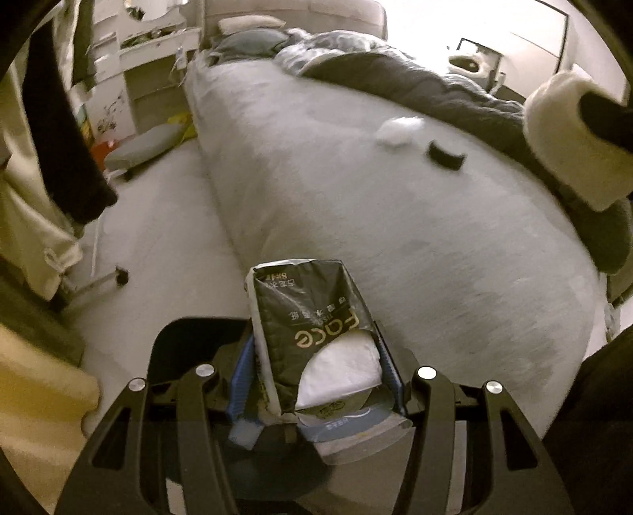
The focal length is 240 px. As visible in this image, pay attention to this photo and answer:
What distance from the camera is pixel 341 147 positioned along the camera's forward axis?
0.818ft

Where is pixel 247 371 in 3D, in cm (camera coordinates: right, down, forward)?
(-2.6, 4.3, 8.5)

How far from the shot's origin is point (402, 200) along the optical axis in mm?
198

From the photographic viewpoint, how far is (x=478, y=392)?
6.3cm

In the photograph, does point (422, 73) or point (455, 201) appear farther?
point (422, 73)

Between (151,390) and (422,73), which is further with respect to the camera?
(422,73)

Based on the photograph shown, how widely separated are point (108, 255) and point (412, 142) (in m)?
0.926

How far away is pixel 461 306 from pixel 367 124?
0.275m

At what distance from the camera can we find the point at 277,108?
335mm

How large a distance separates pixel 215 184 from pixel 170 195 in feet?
1.032

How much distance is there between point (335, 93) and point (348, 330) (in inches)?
18.25

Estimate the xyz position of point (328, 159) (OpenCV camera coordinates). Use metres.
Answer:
(0.014, -0.107, 0.238)

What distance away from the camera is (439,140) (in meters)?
0.301

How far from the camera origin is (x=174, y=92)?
107.8 cm

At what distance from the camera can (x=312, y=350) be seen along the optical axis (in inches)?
3.79

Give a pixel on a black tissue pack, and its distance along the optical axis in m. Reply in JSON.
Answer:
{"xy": [313, 337], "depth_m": 0.100}

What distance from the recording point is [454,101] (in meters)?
0.342

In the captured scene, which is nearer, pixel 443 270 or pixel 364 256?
pixel 443 270
